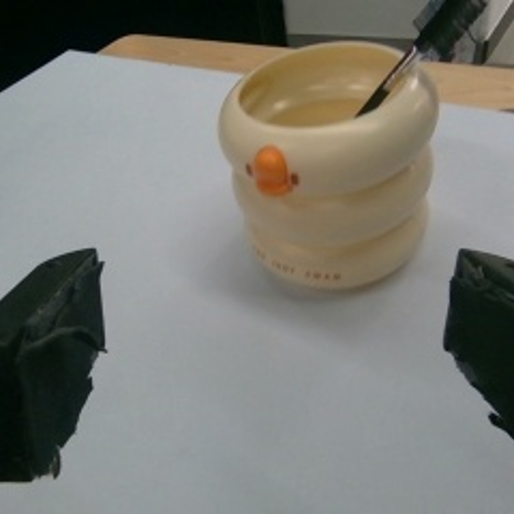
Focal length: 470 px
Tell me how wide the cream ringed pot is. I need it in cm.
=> ~9.2 centimeters
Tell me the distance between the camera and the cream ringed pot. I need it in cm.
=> ~18.9 centimeters
